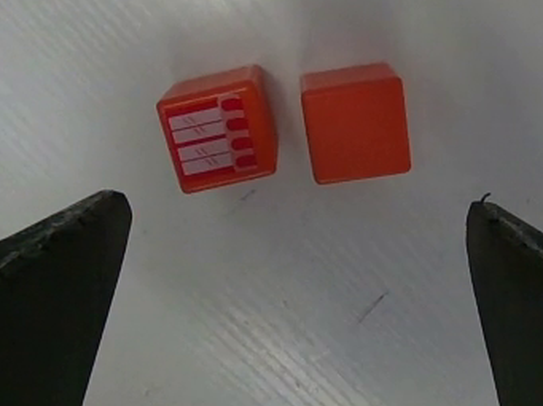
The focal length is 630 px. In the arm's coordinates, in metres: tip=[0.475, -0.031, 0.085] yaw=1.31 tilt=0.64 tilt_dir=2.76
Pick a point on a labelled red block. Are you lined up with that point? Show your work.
Labelled red block: pixel (214, 118)
Where the gripper would land if lowered vertically: (285, 140)
Offset right in the picture ≈ -0.022 m
Offset up in the picture ≈ 0.015 m
Picture right, in the arm's axes = (cos(yaw), sin(yaw)) = (cos(1.31), sin(1.31)) = (0.258, 0.966)
Picture up, in the arm's axes = (-sin(yaw), cos(yaw)) = (-0.966, 0.258)
Move = offset right × picture right + offset up × picture up = -0.022 × (0.258, 0.966) + 0.015 × (-0.966, 0.258) = (-0.020, -0.017) m
Goal = tip + move = (0.475, -0.031) + (-0.020, -0.017) = (0.455, -0.048) m
Distance to move = √((-0.020)² + (-0.017)²) = 0.026 m
Lined up (within 0.02 m)? 0.026 ≥ 0.02, so no
